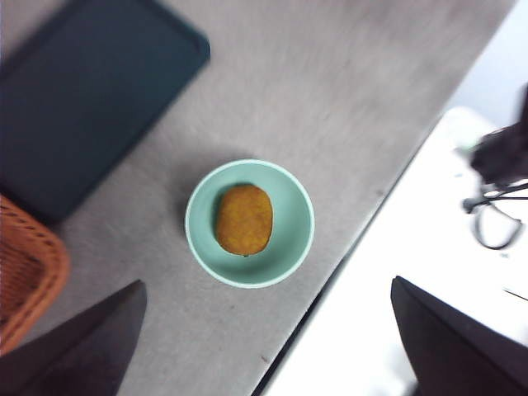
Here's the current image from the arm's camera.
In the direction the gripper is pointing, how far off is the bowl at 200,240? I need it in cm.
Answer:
22.5 cm
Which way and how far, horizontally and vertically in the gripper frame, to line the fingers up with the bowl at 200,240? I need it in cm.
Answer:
left 7.0 cm, then down 9.6 cm
